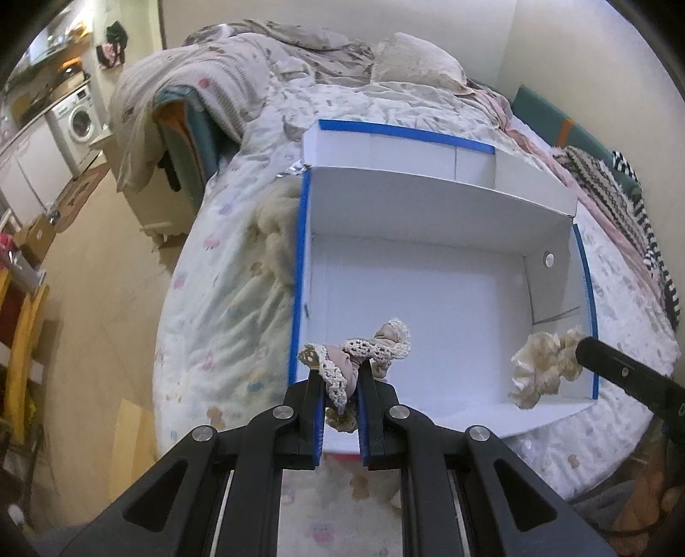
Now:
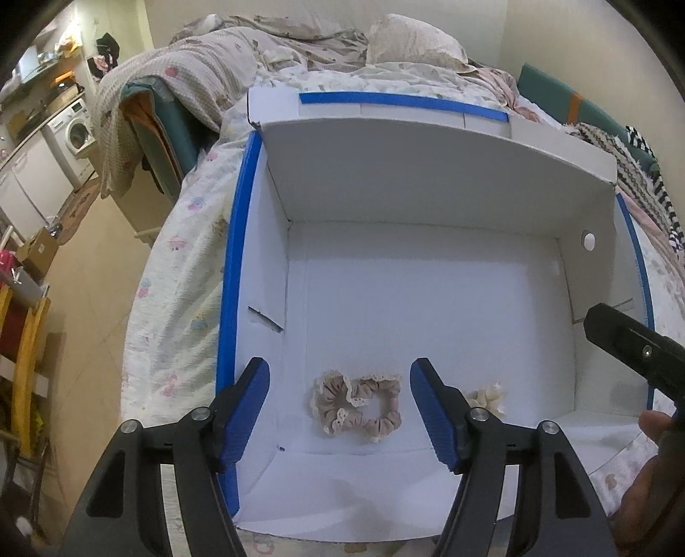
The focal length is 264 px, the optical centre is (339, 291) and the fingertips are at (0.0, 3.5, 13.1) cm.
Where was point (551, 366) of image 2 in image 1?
[512, 357]
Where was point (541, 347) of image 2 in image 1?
[504, 341]
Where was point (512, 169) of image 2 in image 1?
[486, 208]
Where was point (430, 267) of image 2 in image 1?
[420, 276]
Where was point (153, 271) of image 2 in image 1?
[189, 265]
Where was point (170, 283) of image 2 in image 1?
[207, 277]
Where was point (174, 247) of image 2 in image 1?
[210, 245]
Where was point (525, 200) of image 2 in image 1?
[497, 229]
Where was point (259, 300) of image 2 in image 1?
[307, 301]
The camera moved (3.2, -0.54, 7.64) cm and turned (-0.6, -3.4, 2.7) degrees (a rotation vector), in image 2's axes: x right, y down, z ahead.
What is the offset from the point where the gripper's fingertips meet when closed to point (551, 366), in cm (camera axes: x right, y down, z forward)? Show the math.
In image 1: (512, 357)
Lens distortion: too large to triangulate
Estimated depth ≈ 20.7 cm
Right of the camera ≈ 22.7 cm
Down from the camera ≈ 8.1 cm
Offset = (right, down, depth) - fingertips = (22.7, 8.1, 20.7) - (0.0, 3.5, 13.1) = (22.7, 4.6, 7.6) cm
Between the fingers? no
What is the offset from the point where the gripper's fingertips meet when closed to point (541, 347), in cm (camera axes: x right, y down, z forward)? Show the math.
In image 1: (504, 341)
Lens distortion: too large to triangulate
Estimated depth ≈ 21.4 cm
Right of the camera ≈ 21.3 cm
Down from the camera ≈ 5.9 cm
Offset = (right, down, depth) - fingertips = (21.3, 5.9, 21.4) - (0.0, 3.5, 13.1) = (21.3, 2.4, 8.3) cm
Between the fingers? no
